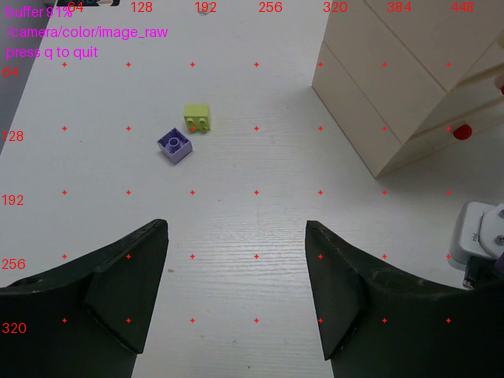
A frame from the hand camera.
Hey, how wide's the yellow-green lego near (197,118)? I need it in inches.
Roughly 1.3 in.
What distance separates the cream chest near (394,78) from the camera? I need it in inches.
Roughly 11.4 in.
